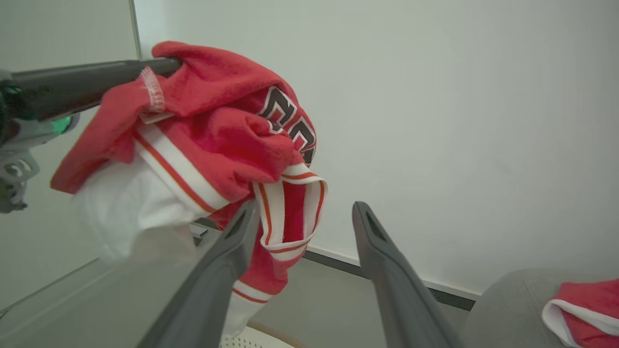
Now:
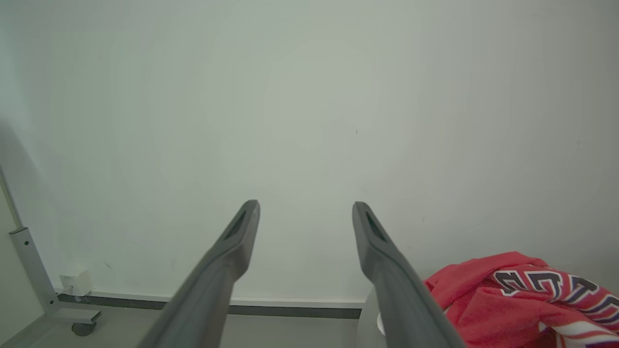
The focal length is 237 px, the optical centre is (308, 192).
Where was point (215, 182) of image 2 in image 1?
[330, 131]
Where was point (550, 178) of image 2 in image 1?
out of view
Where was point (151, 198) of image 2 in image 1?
hidden
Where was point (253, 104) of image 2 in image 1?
[392, 44]
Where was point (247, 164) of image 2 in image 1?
[369, 114]
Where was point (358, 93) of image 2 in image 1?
[533, 37]
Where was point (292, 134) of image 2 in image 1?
[431, 83]
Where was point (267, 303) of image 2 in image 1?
[356, 262]
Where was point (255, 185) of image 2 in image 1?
[372, 139]
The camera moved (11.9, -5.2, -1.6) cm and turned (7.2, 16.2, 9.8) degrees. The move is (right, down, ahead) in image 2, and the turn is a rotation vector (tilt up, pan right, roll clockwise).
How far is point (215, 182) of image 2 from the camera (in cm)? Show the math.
Match in image 1: (330, 131)
Lens distortion: small
Corrected for the turn = (330, 131) rotated by (-7.2, -16.2, -9.8) degrees = (255, 164)
Shift in x = 255 - 215 = 40 px
Pixels from centre = 255 - 308 = -53 px
Depth = (focal length × move right - pixels from centre × move ahead) / shift = (237 × 11.9 - (-53) × (-1.6)) / 40 = (2820.3 - 84.8) / 40 = 2735.5 / 40 = 68.4 cm
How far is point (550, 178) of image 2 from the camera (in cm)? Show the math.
Match in image 1: out of view, so can't triangulate
Depth by eye ≈ 57.2 cm
